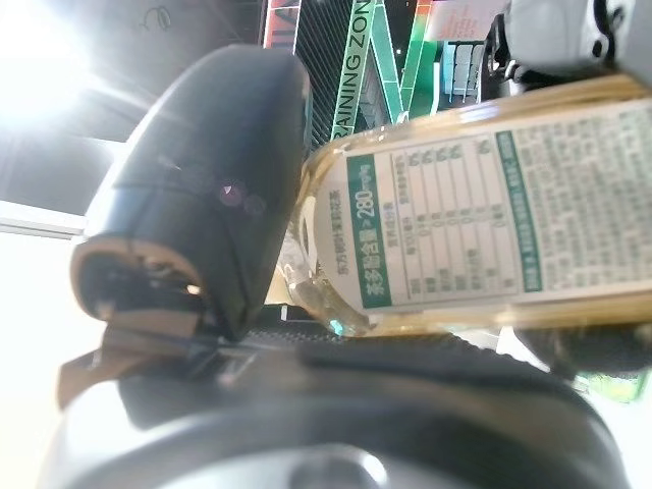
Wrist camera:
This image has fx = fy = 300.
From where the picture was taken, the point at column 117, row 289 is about 5cm away.
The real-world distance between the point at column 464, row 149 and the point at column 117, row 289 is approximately 8cm.
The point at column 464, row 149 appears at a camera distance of 8cm.
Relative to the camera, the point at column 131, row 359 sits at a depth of 5cm.
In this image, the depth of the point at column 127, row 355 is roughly 5cm.
